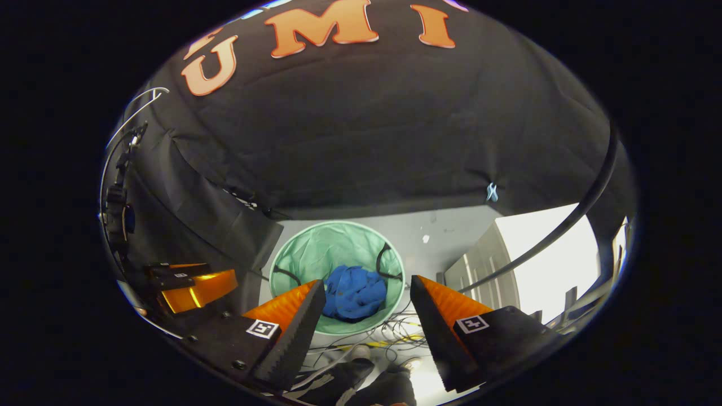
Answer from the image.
> depth check: point (500, 299) beyond point (414, 207)? Yes or no?
No
> depth check: point (408, 248) beyond point (469, 279)? Yes or no?
Yes
> depth check: point (484, 249) beyond point (378, 184)? Yes or no?
No
> Depth of point (230, 228) from the viewer? I need it in cm. Round it. Reply in plain English.
I'd estimate 88 cm.
